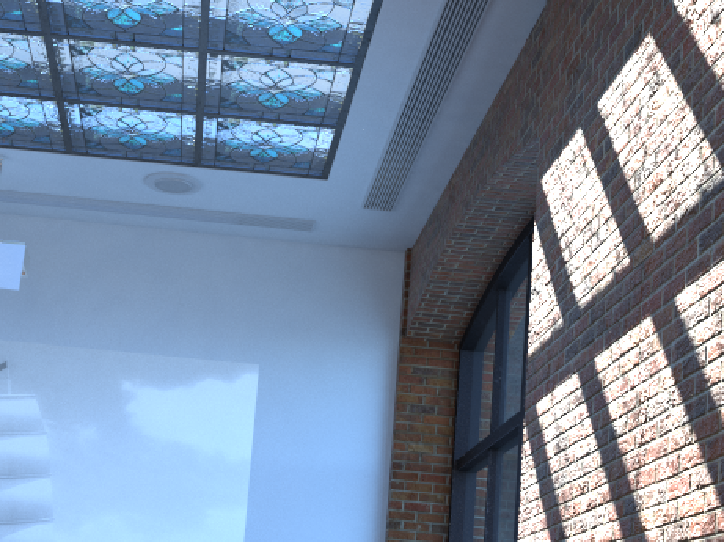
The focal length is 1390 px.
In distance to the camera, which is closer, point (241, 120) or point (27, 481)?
point (241, 120)

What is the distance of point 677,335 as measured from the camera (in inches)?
159

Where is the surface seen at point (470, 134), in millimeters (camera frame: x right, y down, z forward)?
(580, -730, 7808)

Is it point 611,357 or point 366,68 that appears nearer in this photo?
point 611,357

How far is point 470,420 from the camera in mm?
9318

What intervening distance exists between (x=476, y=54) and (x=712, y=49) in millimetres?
2877

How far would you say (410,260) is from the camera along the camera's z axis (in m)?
9.70

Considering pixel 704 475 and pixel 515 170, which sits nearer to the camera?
pixel 704 475

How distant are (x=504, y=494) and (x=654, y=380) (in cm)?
398

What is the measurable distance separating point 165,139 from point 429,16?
85.0 inches

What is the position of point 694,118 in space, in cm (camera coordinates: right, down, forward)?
(94, -42, 415)

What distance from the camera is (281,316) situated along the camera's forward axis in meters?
9.57

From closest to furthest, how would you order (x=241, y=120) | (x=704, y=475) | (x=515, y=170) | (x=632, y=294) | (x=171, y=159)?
(x=704, y=475)
(x=632, y=294)
(x=515, y=170)
(x=241, y=120)
(x=171, y=159)

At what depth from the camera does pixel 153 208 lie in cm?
919

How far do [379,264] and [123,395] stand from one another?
199 cm

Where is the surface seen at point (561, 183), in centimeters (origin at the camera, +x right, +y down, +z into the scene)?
(77, -33, 561)

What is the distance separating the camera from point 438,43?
749 cm

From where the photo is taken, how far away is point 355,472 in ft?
30.6

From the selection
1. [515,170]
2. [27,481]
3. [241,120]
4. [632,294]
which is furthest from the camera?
[27,481]

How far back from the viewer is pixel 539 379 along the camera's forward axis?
18.3 ft

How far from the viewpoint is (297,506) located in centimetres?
920

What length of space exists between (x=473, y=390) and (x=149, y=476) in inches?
87.8

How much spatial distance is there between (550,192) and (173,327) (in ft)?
13.9
